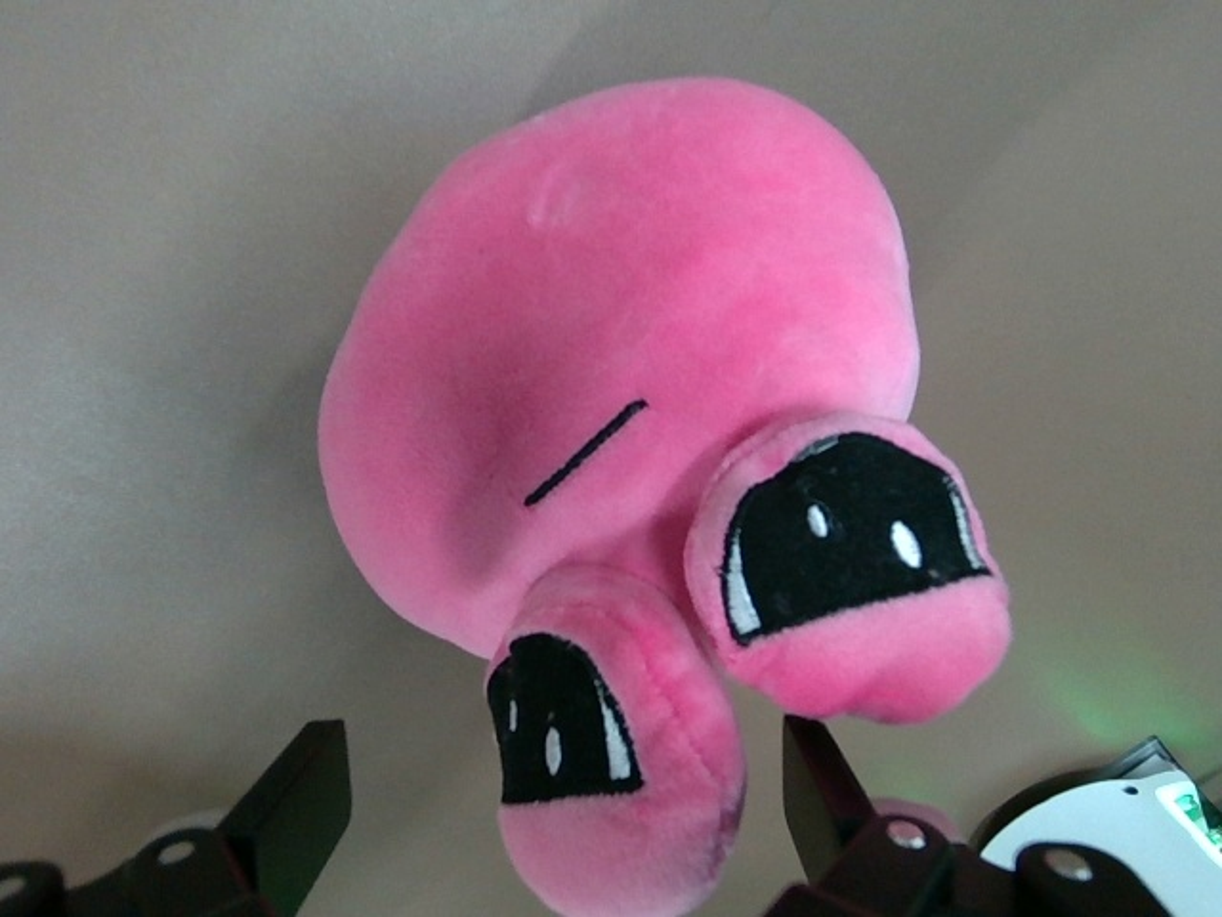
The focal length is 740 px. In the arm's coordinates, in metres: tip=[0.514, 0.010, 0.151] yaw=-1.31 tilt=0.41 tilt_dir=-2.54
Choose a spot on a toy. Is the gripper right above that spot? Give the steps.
Toy: at (625, 467)
Spot straight below the gripper: (566, 730)
Error right in the picture ≈ 0.016 m
Error up in the picture ≈ 0.056 m
Picture right, in the arm's axes = (cos(yaw), sin(yaw)) = (cos(-1.31), sin(-1.31)) = (0.258, -0.966)
Picture up, in the arm's axes = (-sin(yaw), cos(yaw)) = (0.966, 0.258)
Move = error right · picture right + error up · picture up = 0.016 · (0.258, -0.966) + 0.056 · (0.966, 0.258) = (0.058, -0.001) m
New position = tip + move = (0.514, 0.010) + (0.058, -0.001) = (0.572, 0.009) m
Length of the move = √(0.058² + (-0.001)²) = 0.058 m
Lined up (within 0.02 m)? 0.058 ≥ 0.02, so no
